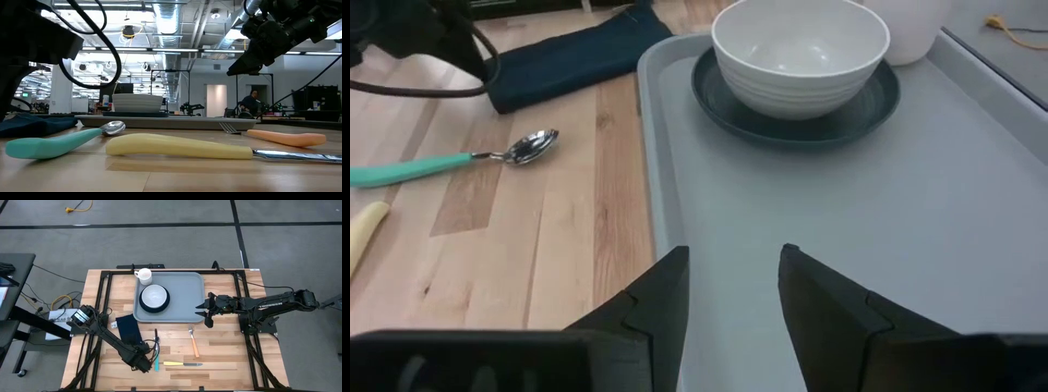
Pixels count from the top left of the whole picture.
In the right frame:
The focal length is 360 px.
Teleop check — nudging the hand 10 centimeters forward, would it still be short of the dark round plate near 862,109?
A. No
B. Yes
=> B
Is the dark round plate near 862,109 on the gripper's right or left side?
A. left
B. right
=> B
